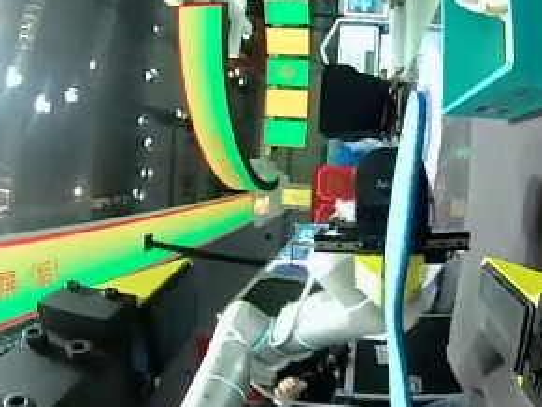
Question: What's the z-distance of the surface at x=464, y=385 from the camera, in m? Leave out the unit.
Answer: 0.772

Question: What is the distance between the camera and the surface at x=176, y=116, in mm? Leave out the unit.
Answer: 8114

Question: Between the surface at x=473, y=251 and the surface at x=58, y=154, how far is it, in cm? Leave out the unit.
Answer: 638.8

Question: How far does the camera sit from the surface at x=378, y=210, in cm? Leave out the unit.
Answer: 34.6

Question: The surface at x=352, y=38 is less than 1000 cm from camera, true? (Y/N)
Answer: Y

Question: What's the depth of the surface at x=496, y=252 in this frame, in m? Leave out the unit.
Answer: 0.696

